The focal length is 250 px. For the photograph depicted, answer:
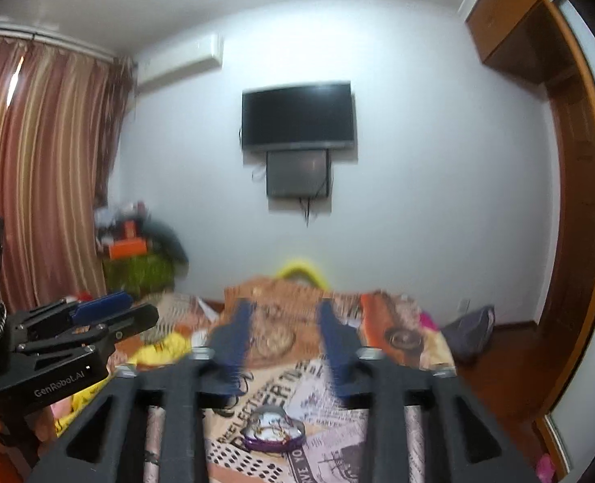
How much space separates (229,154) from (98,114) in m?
1.333

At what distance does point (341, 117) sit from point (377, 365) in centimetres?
156.4

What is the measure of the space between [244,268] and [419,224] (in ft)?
4.044

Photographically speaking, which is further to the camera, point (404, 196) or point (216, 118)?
point (216, 118)

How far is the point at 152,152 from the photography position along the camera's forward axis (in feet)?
5.805

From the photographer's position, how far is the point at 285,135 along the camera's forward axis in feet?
4.849

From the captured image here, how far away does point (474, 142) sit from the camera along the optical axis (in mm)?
1286

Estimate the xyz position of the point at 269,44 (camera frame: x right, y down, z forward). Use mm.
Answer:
(-181, -1476, 1440)

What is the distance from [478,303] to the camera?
146.4 cm

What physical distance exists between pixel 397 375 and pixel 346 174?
1.546 meters

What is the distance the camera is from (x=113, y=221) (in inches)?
60.31

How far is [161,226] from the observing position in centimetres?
162.2

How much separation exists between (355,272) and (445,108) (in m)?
1.292

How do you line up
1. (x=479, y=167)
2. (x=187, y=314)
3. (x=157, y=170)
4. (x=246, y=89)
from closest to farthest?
(x=187, y=314)
(x=479, y=167)
(x=246, y=89)
(x=157, y=170)

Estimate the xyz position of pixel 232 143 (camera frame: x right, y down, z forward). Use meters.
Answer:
(-0.450, -0.690, 1.630)

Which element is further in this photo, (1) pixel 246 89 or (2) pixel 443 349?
(1) pixel 246 89

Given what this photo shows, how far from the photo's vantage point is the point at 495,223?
134.4cm

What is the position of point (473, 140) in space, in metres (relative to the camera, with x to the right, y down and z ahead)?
(1.201, -0.679, 1.286)

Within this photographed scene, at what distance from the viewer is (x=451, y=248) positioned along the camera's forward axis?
1.450m

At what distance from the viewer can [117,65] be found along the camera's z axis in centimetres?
140.3

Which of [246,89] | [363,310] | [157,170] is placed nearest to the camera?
[363,310]

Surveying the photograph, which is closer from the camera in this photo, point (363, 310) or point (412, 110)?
point (363, 310)

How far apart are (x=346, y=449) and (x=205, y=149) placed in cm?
187.5
